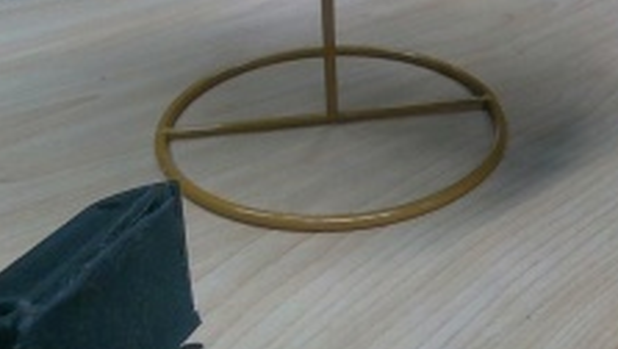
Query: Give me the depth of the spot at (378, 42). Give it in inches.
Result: The camera is 14.3 inches from the spot at (378, 42).
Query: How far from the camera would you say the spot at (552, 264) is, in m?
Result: Its depth is about 0.197 metres.
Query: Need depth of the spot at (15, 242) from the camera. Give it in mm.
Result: The camera is 234 millimetres from the spot at (15, 242).
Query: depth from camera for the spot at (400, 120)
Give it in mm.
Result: Estimated at 285 millimetres.
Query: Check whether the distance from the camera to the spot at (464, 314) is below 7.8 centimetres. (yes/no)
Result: no
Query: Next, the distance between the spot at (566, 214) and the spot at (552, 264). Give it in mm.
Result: That's roughly 30 millimetres.
